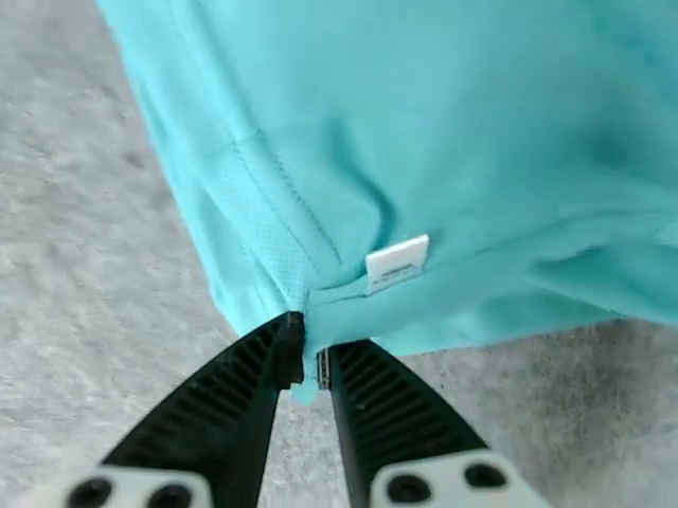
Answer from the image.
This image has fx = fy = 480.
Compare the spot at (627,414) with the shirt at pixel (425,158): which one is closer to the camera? the shirt at pixel (425,158)
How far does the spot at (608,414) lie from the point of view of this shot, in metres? 0.210 metres
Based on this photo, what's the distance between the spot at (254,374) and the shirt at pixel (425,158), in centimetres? 7.2 centimetres
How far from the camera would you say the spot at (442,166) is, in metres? 0.132 metres
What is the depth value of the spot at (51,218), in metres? 0.146 metres
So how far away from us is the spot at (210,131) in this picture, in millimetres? 127 millimetres
